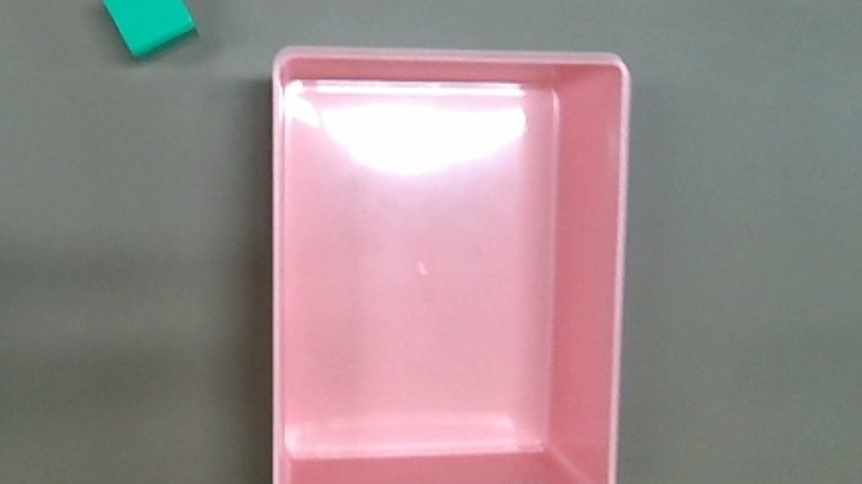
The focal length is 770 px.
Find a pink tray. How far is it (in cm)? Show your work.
Location: (448, 184)
Endpoints: (275, 288), (620, 288)
Apparent span = 620 - 275 = 345 px
Physical span ≈ 25.5 cm
Depth = focal length * physical span / apparent span = 770 * 25.5 / 345 = 56.9 cm
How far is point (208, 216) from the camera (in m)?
0.598
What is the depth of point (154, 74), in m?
0.584
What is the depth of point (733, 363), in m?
0.649
